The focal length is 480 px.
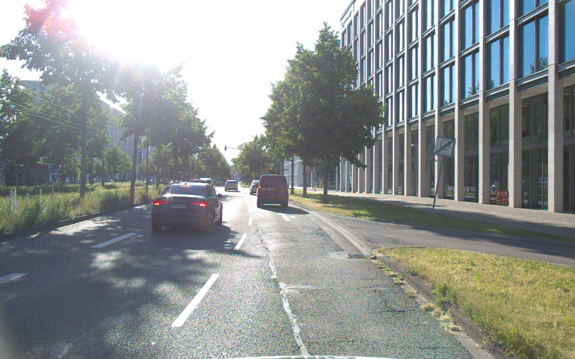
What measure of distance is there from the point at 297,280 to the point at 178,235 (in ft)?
21.2

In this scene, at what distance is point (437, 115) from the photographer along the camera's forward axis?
40.3m

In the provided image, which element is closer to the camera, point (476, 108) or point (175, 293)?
point (175, 293)

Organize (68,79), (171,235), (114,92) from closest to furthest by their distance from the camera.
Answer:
(171,235), (68,79), (114,92)

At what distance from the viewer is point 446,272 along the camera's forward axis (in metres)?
7.40

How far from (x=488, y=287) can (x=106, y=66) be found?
58.6 ft

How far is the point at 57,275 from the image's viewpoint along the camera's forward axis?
7.56m

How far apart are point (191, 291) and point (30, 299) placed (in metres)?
2.01

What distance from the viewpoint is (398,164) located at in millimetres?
51519

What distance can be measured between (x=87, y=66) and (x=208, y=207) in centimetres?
991

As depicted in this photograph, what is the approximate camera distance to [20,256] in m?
9.28

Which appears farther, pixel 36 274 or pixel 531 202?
pixel 531 202

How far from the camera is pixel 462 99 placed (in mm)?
36413

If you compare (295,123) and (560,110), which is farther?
(295,123)

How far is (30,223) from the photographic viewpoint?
41.9 ft

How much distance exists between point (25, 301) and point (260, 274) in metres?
3.45

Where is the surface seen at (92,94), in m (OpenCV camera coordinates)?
(-8.45, -3.30, 20.45)

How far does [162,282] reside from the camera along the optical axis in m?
7.25

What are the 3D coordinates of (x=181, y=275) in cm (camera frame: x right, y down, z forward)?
(-180, 153, 788)

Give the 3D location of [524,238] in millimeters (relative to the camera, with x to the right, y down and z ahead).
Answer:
(6617, 1689, 13791)

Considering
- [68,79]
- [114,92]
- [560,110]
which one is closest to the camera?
[68,79]

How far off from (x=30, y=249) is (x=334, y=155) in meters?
33.2

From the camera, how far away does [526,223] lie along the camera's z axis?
19.5 m
